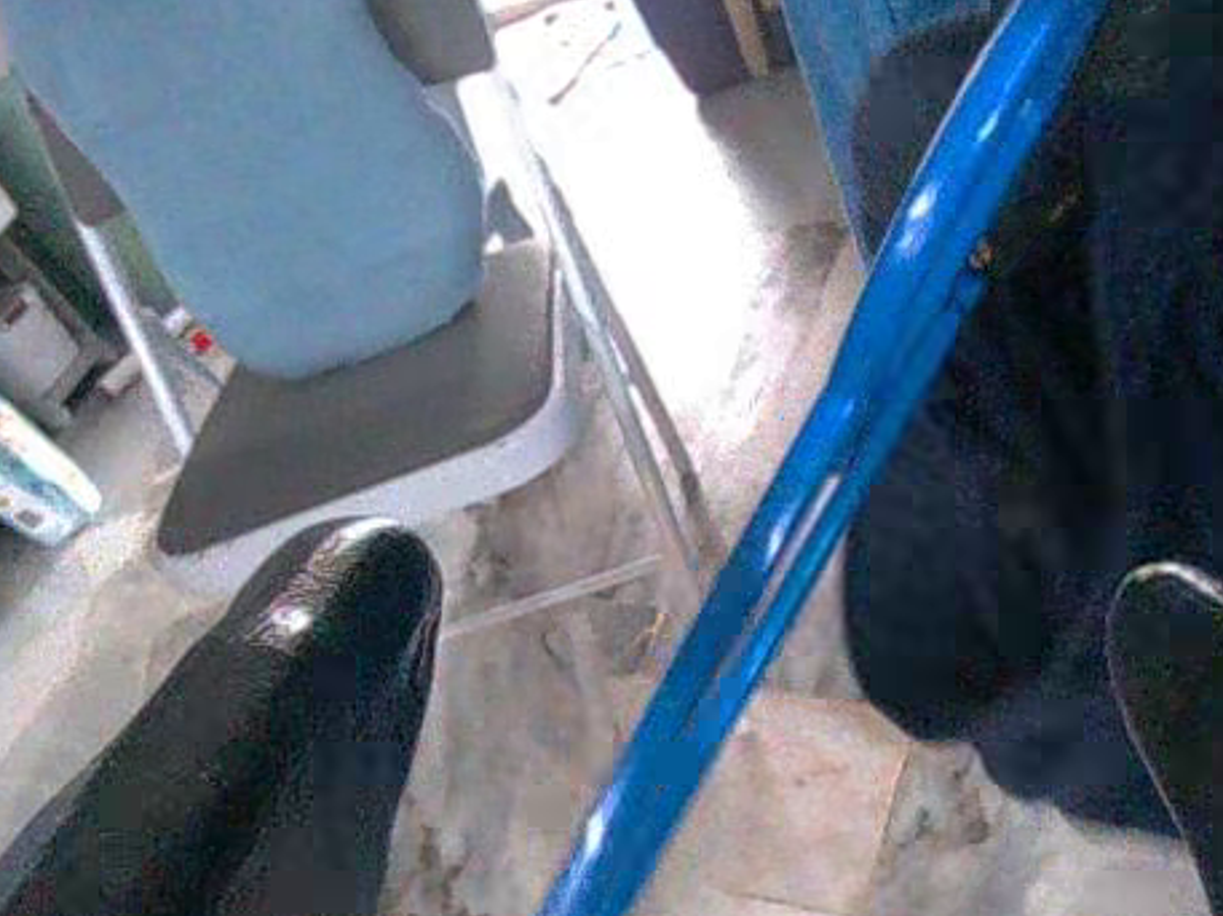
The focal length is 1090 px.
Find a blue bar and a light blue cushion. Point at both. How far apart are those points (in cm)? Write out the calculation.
Blue bar: at (921, 287), depth ≈ 16.3 cm
Light blue cushion: at (191, 30), depth ≈ 85.1 cm
Offset across the image ≈ 57.1 cm
Depth offset = 85.1 − 16.3 = 68.8 cm
Straight-line distance = √(offset across the image² + depth offset²) = √(57.1² + 68.8²) = 89.4 cm
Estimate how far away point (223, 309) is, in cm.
94.0
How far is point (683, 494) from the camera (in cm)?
130.3
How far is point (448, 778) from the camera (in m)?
1.13
